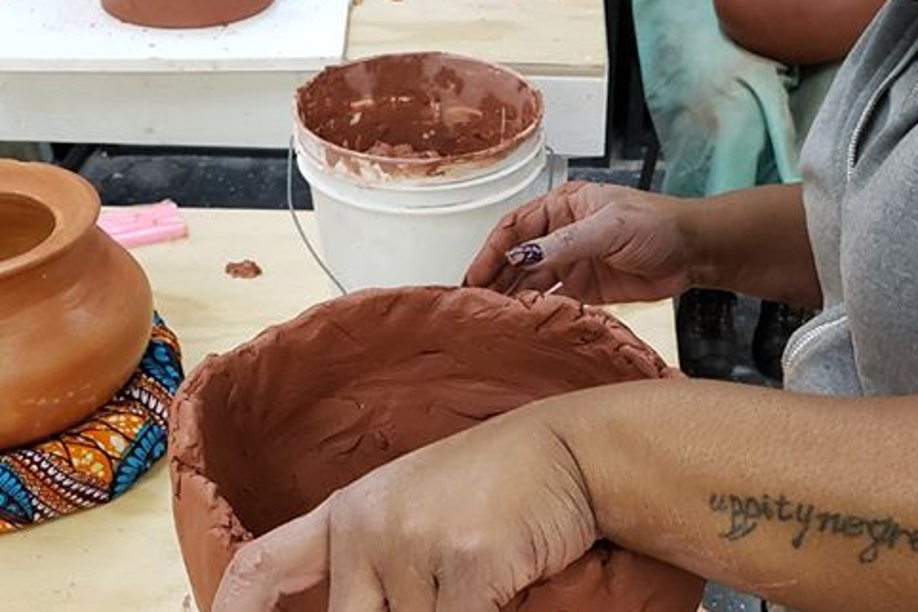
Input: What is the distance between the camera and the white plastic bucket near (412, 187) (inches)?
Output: About 62.3 in.
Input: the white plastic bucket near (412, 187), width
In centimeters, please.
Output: Something like 21.3 cm.
